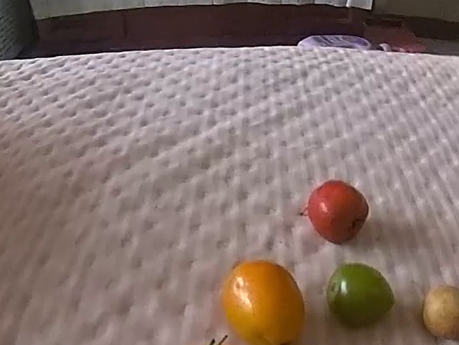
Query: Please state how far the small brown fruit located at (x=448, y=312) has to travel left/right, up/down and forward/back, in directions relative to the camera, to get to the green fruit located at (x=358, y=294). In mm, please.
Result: 40 millimetres to the left, 8 millimetres up, 7 millimetres forward.
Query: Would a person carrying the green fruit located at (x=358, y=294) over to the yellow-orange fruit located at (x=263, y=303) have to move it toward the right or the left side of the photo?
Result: Left.
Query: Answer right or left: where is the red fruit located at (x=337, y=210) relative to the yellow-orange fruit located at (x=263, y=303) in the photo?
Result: Right.
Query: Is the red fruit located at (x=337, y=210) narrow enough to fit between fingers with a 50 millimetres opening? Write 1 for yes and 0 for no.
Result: 1
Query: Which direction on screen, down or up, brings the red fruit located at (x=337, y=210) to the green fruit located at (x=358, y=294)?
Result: Down.
